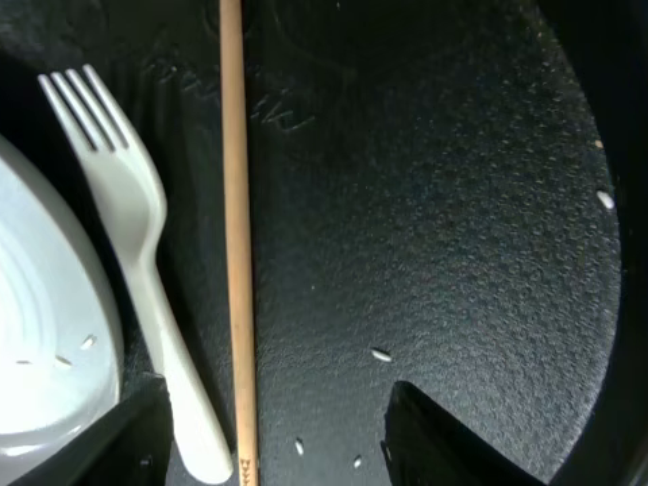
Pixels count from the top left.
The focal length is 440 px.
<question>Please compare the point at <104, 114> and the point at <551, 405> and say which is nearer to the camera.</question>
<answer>point at <104, 114></answer>
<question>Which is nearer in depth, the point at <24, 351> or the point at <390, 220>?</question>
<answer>point at <390, 220></answer>
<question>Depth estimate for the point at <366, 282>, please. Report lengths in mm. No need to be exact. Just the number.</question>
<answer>145</answer>
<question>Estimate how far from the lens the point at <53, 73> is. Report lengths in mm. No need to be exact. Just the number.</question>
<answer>122</answer>
